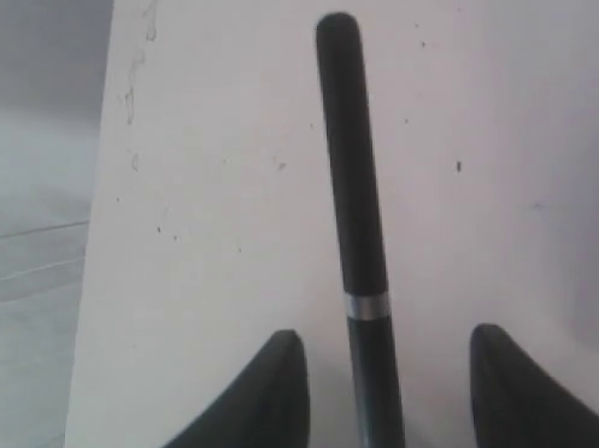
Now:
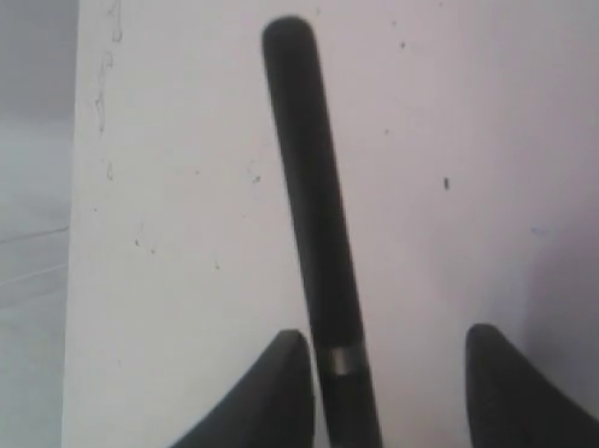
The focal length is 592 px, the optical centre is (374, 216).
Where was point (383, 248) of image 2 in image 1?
[400, 227]
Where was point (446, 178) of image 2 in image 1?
[459, 162]
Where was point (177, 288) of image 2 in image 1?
[197, 272]
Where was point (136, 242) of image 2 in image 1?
[158, 230]
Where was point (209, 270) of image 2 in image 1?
[230, 254]
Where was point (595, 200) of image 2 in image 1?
[591, 177]
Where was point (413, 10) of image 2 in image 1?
[435, 12]
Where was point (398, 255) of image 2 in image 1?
[413, 233]
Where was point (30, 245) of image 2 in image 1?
[45, 237]
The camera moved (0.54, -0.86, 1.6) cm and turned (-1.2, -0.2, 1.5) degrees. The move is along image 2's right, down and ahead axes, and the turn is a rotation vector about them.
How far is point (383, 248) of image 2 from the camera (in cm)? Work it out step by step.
Same point in image 1: (400, 227)
Lens distortion: small
With the camera's turn undone = (400, 227) rotated by (1.2, 0.2, -1.5) degrees = (402, 214)
Parallax in y = 214 − 248 = -34 px
Pixels from centre = 214 − 216 = -2 px
Depth = (focal length × move down − pixels from centre × move ahead) / parallax = (592 × (-0.86) − (-2) × 1.6) / (-34) = (-509.12 − (-3.2)) / (-34) = -505.92 / (-34) = 14.9 cm
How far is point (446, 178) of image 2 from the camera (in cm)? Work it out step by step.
Same point in image 1: (459, 162)
Lens distortion: small
With the camera's turn undone = (459, 162) rotated by (1.2, 0.2, -1.5) degrees = (460, 147)
Parallax in y = 147 − 178 = -31 px
Pixels from centre = 147 − 216 = -69 px
Depth = (focal length × move down − pixels from centre × move ahead) / parallax = (592 × (-0.86) − (-69) × 1.6) / (-31) = (-509.12 − (-110.4)) / (-31) = -398.72 / (-31) = 12.9 cm
